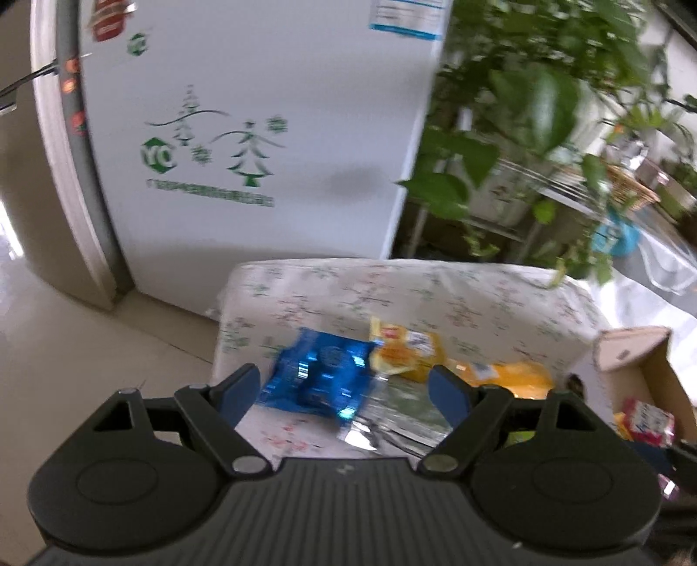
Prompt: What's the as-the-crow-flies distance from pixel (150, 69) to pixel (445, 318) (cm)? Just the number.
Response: 48.9

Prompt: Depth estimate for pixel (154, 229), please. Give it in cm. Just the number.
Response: 48.4

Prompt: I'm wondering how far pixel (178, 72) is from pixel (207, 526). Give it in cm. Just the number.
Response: 42.8

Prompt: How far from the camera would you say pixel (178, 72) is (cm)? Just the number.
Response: 28.6

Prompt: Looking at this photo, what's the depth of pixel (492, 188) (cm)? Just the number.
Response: 34.5

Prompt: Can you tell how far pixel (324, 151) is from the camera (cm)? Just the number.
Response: 33.1

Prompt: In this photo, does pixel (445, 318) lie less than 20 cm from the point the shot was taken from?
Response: no

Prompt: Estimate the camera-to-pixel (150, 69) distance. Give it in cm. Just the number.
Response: 28.4

